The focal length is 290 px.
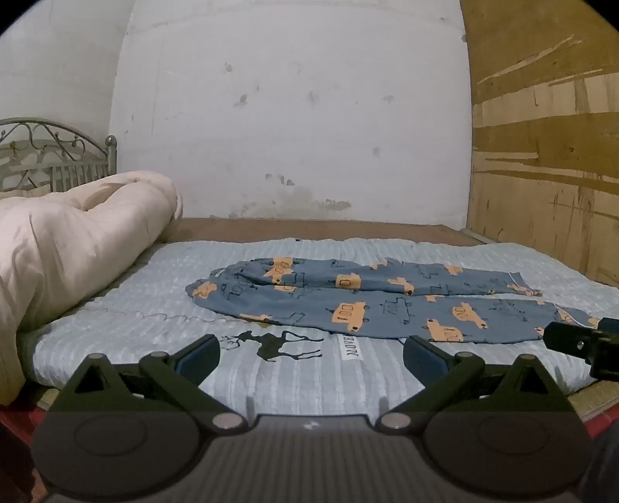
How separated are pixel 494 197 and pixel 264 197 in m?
1.260

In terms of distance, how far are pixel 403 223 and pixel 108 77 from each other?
7.115ft

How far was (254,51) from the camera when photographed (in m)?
1.293

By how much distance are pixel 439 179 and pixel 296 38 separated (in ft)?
3.903

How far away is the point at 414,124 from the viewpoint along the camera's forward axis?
1410 millimetres

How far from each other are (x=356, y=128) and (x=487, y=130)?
0.746m

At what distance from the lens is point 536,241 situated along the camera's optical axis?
918mm

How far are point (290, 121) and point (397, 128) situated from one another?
23.57 inches

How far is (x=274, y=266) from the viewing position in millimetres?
551

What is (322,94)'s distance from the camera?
1.379 metres

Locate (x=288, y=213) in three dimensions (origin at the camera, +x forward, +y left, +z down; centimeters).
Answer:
(159.0, 13.5, -30.4)

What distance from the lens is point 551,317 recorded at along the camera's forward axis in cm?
31.8

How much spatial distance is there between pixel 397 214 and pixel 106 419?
1.650 m

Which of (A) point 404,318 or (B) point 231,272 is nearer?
(A) point 404,318

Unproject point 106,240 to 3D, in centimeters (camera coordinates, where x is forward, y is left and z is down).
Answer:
(42.9, 38.2, -4.9)

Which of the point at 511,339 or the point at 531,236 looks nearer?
the point at 511,339

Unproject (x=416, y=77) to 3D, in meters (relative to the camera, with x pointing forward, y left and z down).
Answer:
(1.318, -0.613, -1.108)

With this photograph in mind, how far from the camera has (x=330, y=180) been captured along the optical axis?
1.528 metres

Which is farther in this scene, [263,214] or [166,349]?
[263,214]

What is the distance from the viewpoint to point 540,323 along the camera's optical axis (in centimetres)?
30.7

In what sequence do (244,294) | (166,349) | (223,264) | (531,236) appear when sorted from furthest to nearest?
(531,236)
(223,264)
(244,294)
(166,349)

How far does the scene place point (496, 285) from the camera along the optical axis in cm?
47.8

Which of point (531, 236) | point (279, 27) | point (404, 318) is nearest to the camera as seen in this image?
point (404, 318)
